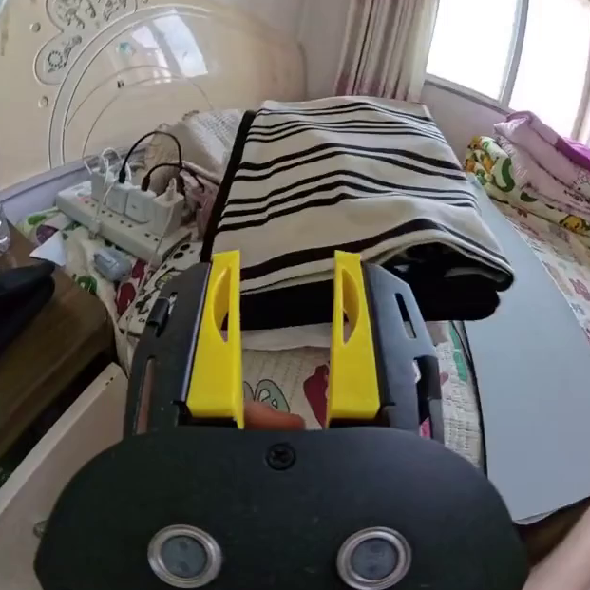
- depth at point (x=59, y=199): 410 millimeters.
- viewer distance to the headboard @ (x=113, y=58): 452 millimeters.
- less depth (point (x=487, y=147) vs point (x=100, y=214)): Point (x=100, y=214).
